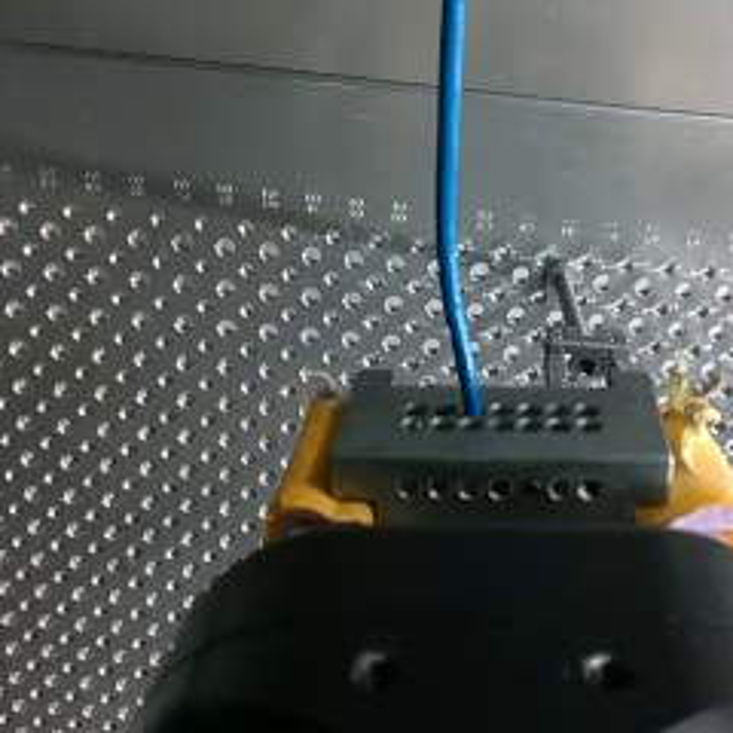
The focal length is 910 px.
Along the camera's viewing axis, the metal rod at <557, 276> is 43.5 centimeters out.
